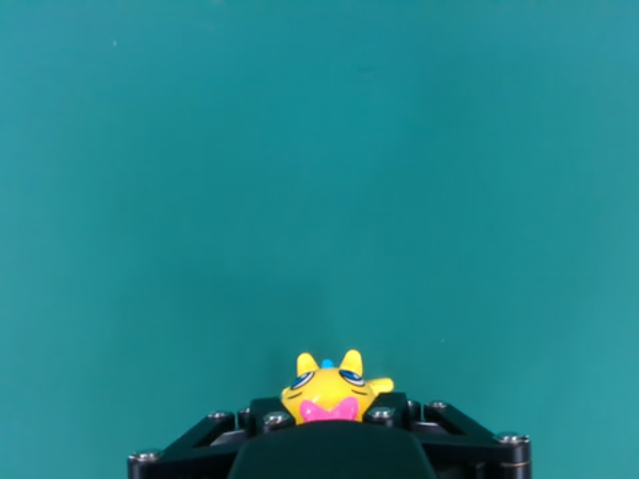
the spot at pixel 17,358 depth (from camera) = 0.323 m
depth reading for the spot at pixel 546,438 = 0.301 m
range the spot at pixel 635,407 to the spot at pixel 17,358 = 0.319 m
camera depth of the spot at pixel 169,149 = 0.327 m
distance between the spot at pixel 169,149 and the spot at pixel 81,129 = 0.049 m
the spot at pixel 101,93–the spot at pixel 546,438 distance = 0.295 m
